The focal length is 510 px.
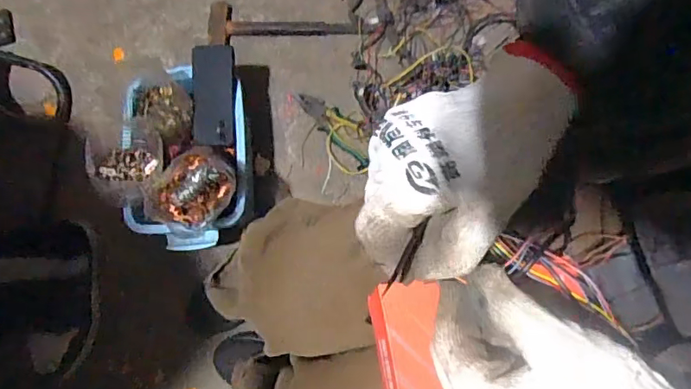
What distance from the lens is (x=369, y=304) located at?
411 mm

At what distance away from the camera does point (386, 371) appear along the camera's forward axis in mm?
375

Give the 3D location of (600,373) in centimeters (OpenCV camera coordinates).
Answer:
(12.1, 8.5, 24.1)

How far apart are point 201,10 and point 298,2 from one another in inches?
7.43

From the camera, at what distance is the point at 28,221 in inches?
32.85

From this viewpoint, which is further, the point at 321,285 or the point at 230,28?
the point at 230,28

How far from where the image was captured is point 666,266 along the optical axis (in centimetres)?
31.0

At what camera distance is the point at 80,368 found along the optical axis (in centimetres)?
85.5

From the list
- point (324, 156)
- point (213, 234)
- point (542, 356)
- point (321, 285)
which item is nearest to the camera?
point (542, 356)

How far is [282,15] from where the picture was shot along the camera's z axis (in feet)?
3.311

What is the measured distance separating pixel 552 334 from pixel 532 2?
0.183 metres

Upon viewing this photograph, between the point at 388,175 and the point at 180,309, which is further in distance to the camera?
the point at 180,309

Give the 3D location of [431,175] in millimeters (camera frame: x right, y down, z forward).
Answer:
(42, -10, 249)

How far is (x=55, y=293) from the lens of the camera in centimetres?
82.9

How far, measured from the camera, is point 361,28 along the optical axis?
0.966m

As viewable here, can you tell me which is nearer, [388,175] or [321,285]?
[388,175]

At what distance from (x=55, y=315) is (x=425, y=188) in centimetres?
80.9

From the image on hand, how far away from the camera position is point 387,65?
0.953 m

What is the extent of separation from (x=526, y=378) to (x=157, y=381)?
783mm

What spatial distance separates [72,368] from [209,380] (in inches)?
9.00

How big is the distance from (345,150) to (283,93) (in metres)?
0.165

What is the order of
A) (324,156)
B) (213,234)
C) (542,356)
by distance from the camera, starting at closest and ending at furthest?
(542,356) → (213,234) → (324,156)

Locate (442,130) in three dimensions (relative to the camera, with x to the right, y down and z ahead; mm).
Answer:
(49, -32, 257)
